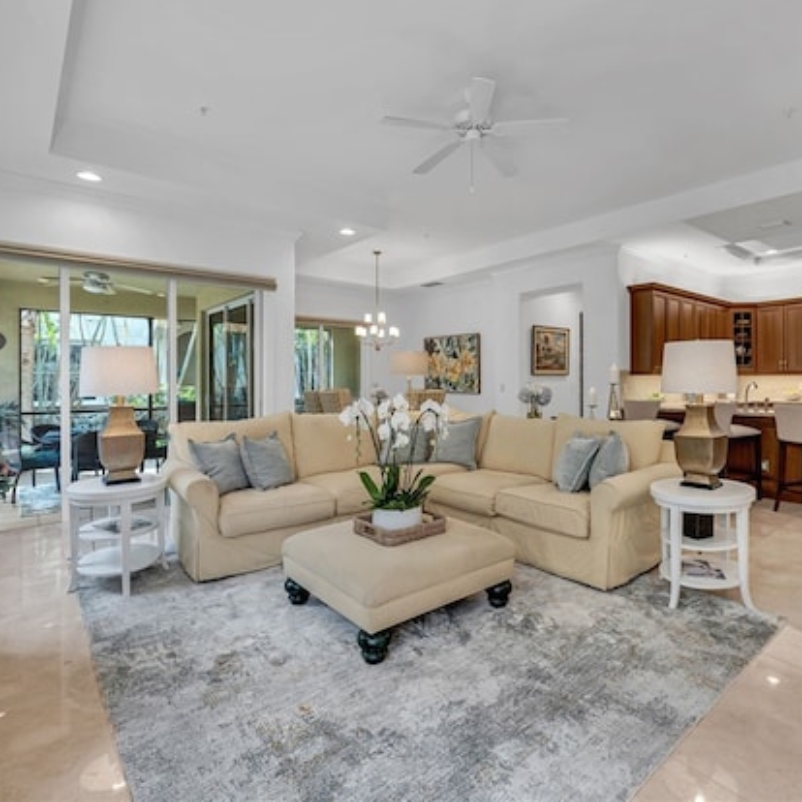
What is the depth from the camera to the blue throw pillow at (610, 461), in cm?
337.7
